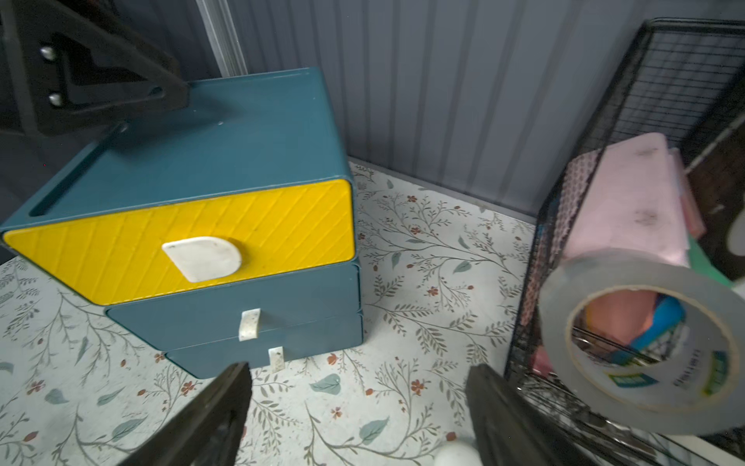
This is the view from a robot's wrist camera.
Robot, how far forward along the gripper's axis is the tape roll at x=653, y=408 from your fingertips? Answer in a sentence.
The along-axis distance from the fingertips to the tape roll works out to 4.4 cm.
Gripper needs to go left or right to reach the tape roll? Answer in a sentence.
For alignment with the tape roll, the direction of travel is right.
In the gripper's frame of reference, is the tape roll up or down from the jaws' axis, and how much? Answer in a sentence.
In the tool frame, the tape roll's up/down displacement from the approach line is 9.0 cm down.
